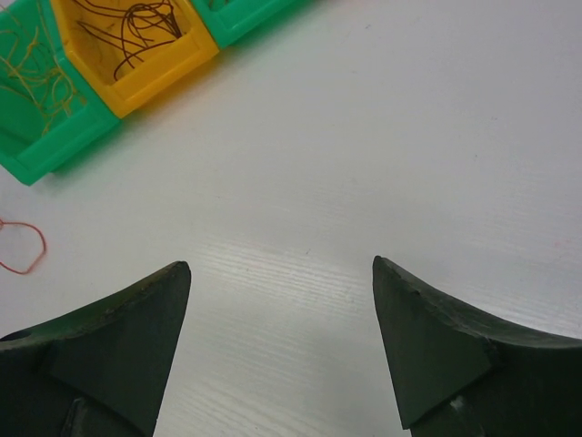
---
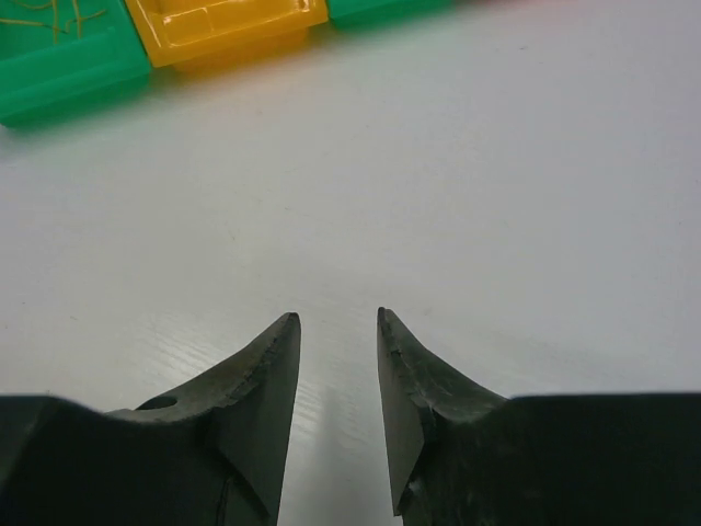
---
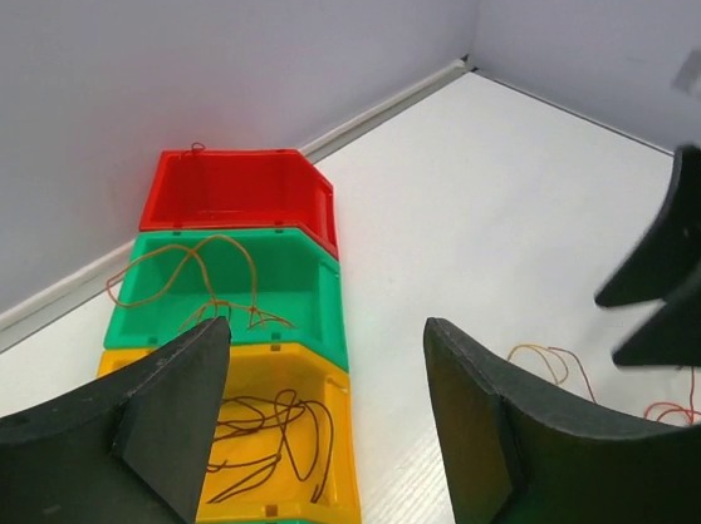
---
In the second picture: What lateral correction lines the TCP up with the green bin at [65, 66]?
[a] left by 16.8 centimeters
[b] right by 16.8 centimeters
a
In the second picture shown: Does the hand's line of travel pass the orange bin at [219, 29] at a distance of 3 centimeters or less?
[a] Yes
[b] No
b
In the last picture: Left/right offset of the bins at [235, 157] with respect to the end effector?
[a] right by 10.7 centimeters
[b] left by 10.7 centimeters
b
